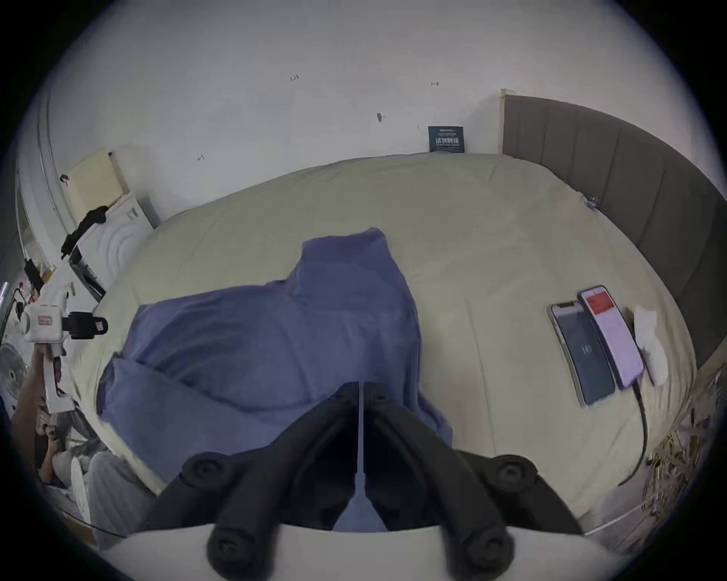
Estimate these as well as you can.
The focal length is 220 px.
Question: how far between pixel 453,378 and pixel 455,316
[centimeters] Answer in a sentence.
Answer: My estimate is 8.0 centimeters.

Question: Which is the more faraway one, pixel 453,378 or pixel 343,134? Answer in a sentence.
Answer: My answer is pixel 343,134.

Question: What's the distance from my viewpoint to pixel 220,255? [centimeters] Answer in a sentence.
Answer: It's roughly 43.2 centimeters from the lens.

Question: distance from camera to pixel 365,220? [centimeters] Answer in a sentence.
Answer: It's 42.2 centimeters away.

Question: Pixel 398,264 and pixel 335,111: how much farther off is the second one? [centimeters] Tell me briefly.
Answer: Just about 43.1 centimeters.

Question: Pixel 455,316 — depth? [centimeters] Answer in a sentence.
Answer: The depth is 25.0 centimeters.

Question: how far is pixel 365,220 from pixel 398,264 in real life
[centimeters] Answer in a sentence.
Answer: That's roughly 15.4 centimeters.

